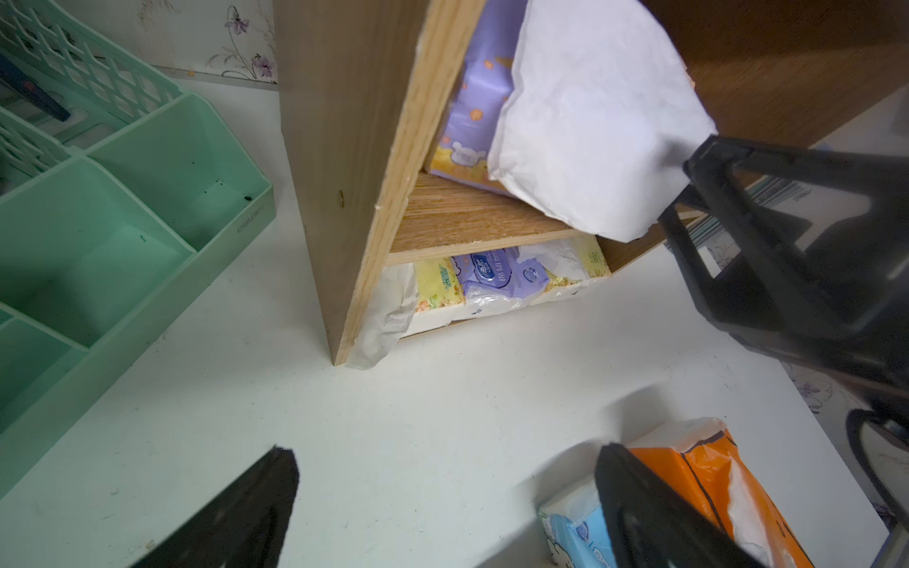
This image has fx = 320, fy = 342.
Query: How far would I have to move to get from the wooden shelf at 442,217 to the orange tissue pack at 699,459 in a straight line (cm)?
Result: 33.0 centimetres
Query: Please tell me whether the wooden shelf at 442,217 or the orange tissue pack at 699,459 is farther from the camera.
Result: The orange tissue pack
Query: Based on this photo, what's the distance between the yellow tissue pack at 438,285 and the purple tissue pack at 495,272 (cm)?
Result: 6.3 centimetres
